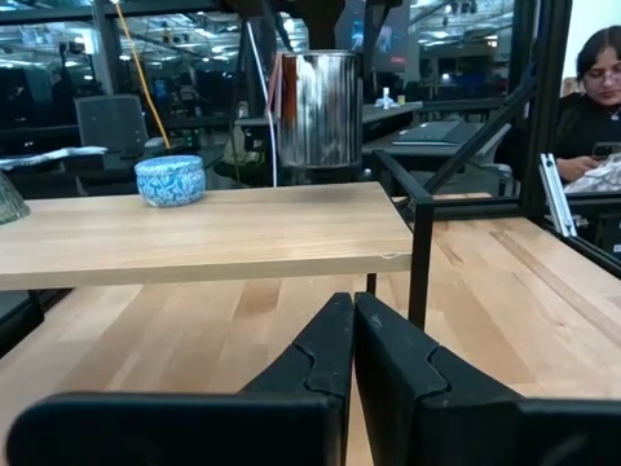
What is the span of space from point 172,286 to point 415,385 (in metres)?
0.540

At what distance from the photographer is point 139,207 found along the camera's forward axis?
0.388 m

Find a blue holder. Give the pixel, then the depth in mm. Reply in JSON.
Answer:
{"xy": [172, 180], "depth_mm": 378}

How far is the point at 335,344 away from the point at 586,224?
858 millimetres

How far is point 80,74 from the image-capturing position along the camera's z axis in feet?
10.293

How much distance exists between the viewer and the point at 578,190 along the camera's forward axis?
2.810 ft

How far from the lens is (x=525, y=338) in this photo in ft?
1.343

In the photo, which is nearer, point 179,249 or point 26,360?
point 179,249

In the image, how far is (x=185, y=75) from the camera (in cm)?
314.8

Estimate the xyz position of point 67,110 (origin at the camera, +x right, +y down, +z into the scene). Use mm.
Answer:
(-1865, -938, 3199)

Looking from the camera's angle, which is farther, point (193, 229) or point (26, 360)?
point (26, 360)

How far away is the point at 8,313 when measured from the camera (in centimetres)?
46.6

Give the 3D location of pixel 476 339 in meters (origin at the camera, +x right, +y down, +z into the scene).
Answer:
(0.164, 0.106, 0.411)

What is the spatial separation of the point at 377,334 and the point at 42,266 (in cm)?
26.1

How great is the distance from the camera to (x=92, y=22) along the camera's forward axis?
3.048 m

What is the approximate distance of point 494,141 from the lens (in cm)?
73.7

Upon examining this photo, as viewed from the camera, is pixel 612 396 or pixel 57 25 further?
pixel 57 25

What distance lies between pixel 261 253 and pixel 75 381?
255 mm
